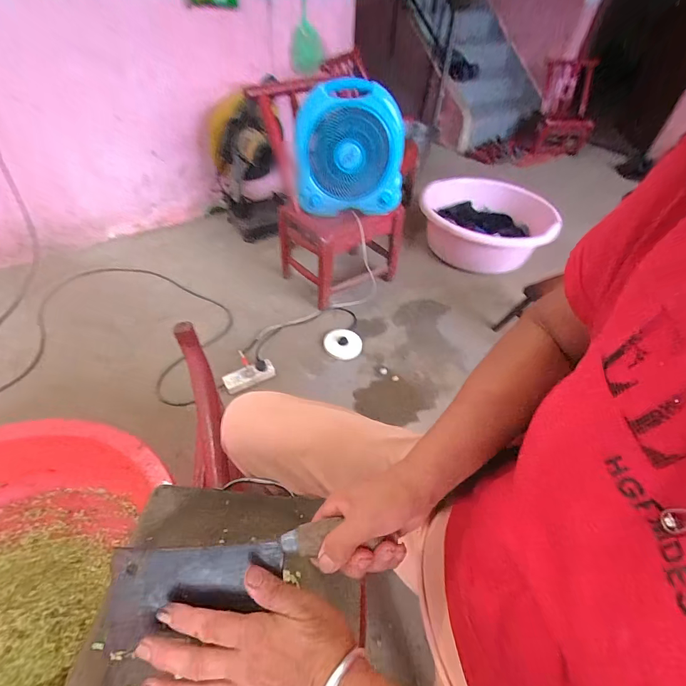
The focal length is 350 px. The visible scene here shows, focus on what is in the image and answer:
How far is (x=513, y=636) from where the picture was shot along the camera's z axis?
26.9 cm

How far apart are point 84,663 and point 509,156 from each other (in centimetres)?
294.9

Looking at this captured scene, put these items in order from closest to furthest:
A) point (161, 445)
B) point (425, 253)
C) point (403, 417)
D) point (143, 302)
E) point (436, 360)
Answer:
1. point (161, 445)
2. point (403, 417)
3. point (436, 360)
4. point (143, 302)
5. point (425, 253)

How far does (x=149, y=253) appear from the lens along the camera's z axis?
4.870 ft

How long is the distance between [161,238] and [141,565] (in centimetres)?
151.1

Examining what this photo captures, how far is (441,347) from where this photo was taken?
1.224 m

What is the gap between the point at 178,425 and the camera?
36.84 inches

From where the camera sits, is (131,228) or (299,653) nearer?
(299,653)

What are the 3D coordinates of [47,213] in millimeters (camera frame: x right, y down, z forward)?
(-1147, -505, 1355)

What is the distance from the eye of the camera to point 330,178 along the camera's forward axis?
1.133 m

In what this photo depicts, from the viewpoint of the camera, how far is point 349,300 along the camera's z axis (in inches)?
52.29

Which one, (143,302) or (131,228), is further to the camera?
(131,228)

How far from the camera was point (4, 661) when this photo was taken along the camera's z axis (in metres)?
0.594

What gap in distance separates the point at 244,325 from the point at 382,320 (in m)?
0.502

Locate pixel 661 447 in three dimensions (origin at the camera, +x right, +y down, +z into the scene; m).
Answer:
(0.157, 0.052, 0.172)

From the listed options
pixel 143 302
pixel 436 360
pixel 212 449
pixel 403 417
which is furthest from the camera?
pixel 143 302

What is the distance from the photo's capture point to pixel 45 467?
0.810 meters

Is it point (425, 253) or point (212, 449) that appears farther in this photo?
point (425, 253)

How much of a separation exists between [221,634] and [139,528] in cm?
21.4

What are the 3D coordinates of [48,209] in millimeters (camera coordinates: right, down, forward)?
(-1140, -515, 1348)

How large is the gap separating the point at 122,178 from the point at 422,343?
4.471 ft

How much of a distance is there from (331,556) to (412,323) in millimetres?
1077

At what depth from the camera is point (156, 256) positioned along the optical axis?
1.490 m
